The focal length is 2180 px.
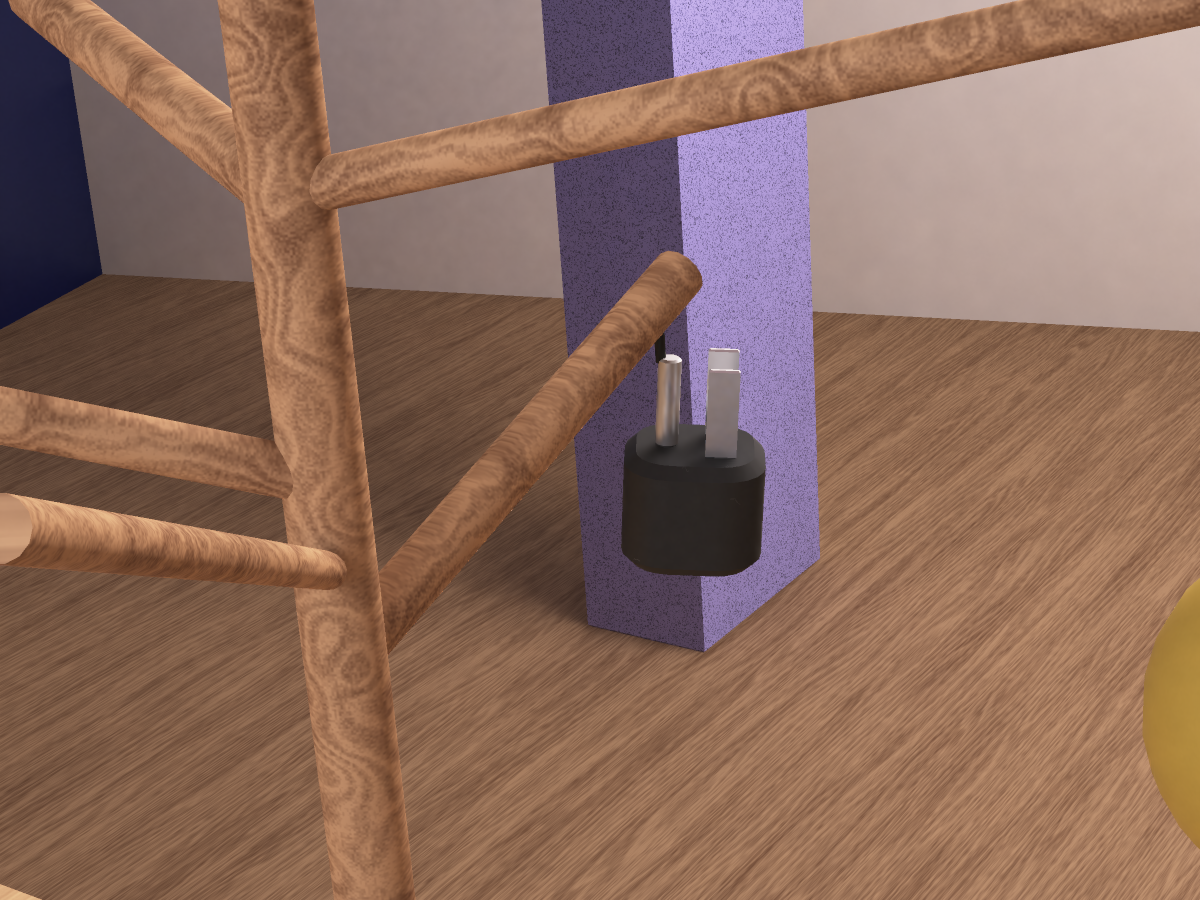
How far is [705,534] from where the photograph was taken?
440 millimetres

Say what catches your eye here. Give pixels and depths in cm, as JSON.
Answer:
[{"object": "plug", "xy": [694, 481], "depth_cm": 43.6}]

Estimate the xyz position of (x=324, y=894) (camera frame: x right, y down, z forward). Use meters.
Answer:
(-0.278, 0.449, 2.204)

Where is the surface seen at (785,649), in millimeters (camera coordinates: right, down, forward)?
(224, 241, 2638)

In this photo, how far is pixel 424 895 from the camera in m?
2.191

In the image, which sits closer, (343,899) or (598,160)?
(343,899)

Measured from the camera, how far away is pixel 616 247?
8.209 ft

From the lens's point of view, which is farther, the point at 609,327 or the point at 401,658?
the point at 401,658

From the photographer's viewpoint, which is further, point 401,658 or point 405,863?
point 401,658

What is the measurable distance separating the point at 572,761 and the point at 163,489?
107.6 cm

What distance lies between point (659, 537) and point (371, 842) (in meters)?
0.092

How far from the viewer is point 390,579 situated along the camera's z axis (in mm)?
385

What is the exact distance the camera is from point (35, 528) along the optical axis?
0.647 feet

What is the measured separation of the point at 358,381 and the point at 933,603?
1267 millimetres

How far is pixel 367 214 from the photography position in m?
4.076

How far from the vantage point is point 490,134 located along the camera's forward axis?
13.01 inches

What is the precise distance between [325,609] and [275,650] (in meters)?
2.395

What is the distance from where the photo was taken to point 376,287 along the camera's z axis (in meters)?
4.128
